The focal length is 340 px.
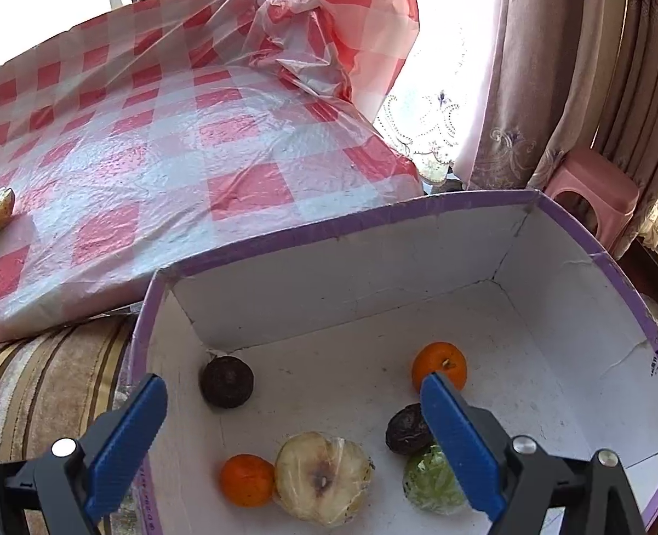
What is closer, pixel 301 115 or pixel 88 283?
pixel 88 283

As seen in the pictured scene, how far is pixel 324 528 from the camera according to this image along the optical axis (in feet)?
0.588

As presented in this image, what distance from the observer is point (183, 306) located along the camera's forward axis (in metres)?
0.204

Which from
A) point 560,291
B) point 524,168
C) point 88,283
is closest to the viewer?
point 88,283

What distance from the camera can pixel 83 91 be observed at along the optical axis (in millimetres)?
446

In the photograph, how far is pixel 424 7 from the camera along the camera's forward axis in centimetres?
70.2

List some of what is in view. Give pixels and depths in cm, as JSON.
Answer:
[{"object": "wrapped cut pale fruit", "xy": [322, 477], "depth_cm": 17.9}]

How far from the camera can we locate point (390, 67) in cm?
35.4

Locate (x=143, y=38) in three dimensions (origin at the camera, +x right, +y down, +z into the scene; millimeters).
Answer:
(-338, -450, 464)

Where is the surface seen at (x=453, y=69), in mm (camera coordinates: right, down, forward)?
(395, -604, 858)

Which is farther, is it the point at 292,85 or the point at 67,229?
the point at 292,85

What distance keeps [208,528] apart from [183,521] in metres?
0.032

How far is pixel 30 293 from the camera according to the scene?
6.70 inches

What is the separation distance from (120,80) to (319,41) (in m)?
0.413

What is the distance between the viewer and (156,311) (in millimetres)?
168

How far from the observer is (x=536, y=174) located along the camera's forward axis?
0.897 m

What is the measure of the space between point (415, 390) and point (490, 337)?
0.092 metres
